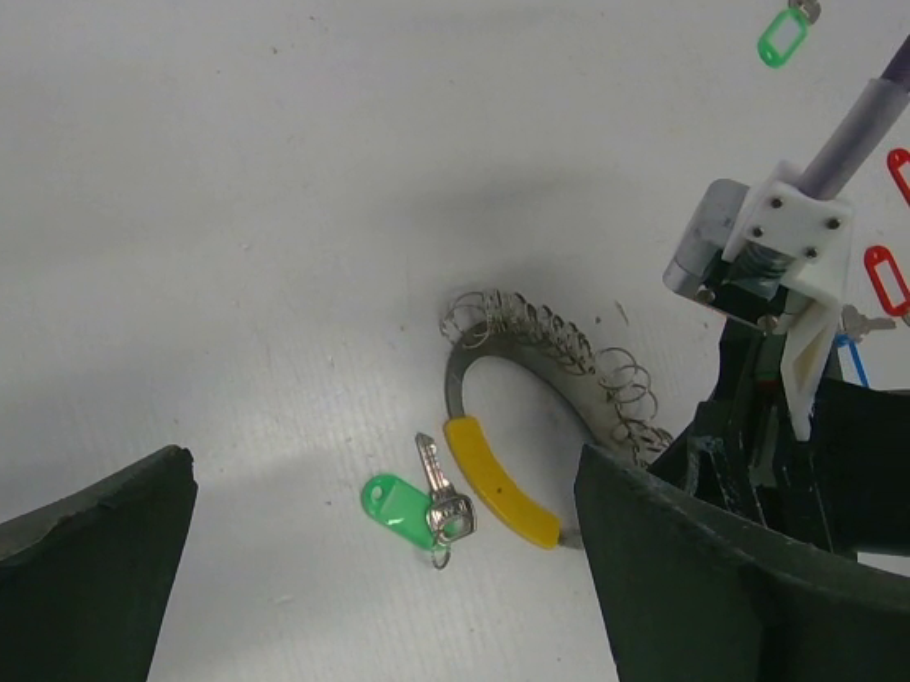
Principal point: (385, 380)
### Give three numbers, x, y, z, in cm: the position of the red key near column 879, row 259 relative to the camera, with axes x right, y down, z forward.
(31.9, -7.8, 41.1)

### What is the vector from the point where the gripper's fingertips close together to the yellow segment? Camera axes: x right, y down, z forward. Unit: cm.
(6.6, 4.7, 16.3)

